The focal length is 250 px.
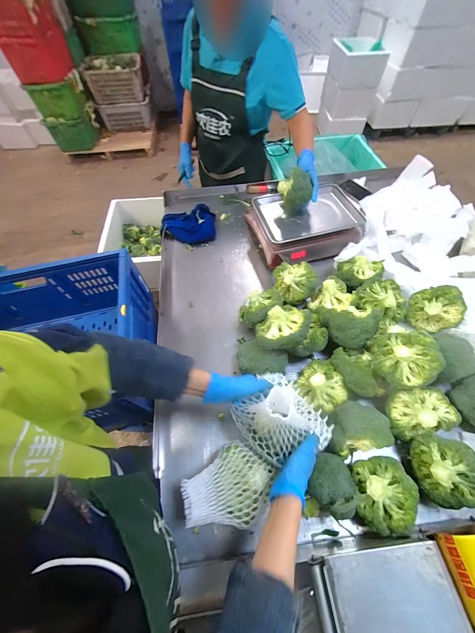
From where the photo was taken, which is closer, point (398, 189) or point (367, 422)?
point (367, 422)

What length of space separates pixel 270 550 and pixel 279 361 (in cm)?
35.2

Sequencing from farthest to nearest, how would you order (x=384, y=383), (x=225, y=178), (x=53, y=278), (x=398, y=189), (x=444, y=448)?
(x=225, y=178) → (x=398, y=189) → (x=53, y=278) → (x=384, y=383) → (x=444, y=448)

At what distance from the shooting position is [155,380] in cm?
42.4

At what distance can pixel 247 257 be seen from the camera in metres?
0.930

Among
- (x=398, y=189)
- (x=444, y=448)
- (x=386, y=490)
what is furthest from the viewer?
(x=398, y=189)

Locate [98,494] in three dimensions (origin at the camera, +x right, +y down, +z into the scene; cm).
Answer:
(-13.5, 17.2, 24.2)

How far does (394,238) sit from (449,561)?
87.4 centimetres

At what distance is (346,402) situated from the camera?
0.551 metres

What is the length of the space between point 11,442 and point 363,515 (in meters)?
0.556

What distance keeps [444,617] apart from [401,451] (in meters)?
0.263

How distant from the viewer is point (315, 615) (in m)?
0.358

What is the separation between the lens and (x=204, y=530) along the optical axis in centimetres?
50.3

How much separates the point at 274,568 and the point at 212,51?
138.1 centimetres

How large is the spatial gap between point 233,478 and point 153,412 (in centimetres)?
25.0

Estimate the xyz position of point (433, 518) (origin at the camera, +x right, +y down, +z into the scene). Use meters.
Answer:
(0.397, 0.409, 0.507)

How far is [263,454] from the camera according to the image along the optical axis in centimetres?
48.0

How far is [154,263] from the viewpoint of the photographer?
1363 mm

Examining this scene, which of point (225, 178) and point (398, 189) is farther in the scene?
point (225, 178)

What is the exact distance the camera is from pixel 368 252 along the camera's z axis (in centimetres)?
88.7

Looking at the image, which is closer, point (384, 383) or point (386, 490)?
point (386, 490)

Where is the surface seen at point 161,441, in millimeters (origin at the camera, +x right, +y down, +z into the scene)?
(-182, 297, 596)

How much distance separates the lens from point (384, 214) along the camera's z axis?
0.930 m
